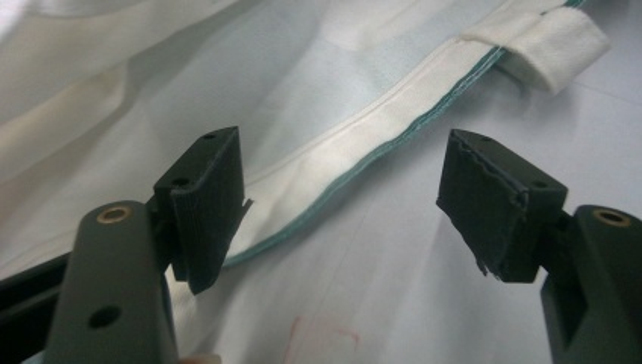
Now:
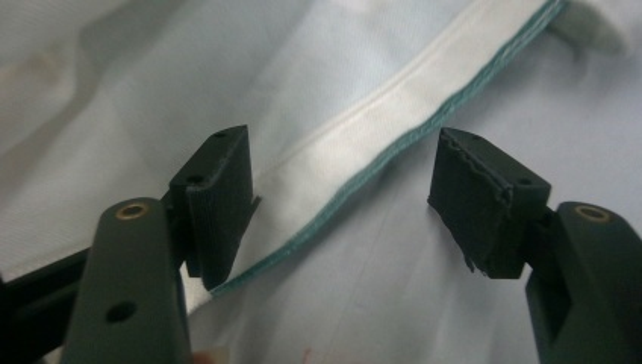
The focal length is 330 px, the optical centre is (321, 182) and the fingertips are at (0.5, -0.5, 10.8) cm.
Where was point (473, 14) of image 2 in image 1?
[438, 56]
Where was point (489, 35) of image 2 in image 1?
[450, 72]
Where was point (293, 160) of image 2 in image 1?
[290, 165]
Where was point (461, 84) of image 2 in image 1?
[427, 108]
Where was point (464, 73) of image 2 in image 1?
[430, 100]
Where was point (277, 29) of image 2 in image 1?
[283, 61]
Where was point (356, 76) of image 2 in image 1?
[345, 100]
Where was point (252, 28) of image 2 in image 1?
[261, 58]
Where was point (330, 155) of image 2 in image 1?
[322, 160]
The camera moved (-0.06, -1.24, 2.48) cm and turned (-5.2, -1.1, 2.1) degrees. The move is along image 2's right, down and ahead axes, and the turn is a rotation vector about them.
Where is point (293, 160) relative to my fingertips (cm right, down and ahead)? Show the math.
In image 1: (290, 165)
Lens distortion: small
Corrected for the turn = (290, 165) rotated by (5.2, 1.1, -2.1) degrees = (295, 136)
Parallax in y = 136 - 160 = -24 px
Pixels from centre = 136 - 182 = -46 px
Depth = (focal length * move down - pixels from centre * move ahead) / parallax = (330 * (-1.24) - (-46) * 2.48) / (-24) = (-409.2 - (-114.08)) / (-24) = -295.12 / (-24) = 12.3 cm
Right of the camera = (x - centre x) * depth / focal length = (293 - 321) * 12.3 / 330 = -1.0 cm
Down from the camera = (y - centre y) * depth / focal length = (160 - 182) * 12.3 / 330 = -0.8 cm
From the fingertips = (right, down, depth) - fingertips = (-1.0, -0.8, 12.3) - (0.5, -0.5, 10.8) = (-1.5, -0.3, 1.5) cm
Between the fingers? no
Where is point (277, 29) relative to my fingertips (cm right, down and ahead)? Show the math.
In image 1: (283, 61)
Lens distortion: small
Corrected for the turn = (283, 61) rotated by (5.2, 1.1, -2.1) degrees = (283, 28)
Parallax in x = 283 - 277 = 6 px, too small to triangulate
Estimated depth: about 13.3 cm
Right of the camera = (x - centre x) * depth / focal length = (277 - 321) * 13.3 / 330 = -1.8 cm
Down from the camera = (y - centre y) * depth / focal length = (29 - 182) * 13.3 / 330 = -6.2 cm
From the fingertips = (right, down, depth) - fingertips = (-1.8, -6.2, 13.3) - (0.5, -0.5, 10.8) = (-2.3, -5.7, 2.5) cm
Between the fingers? no
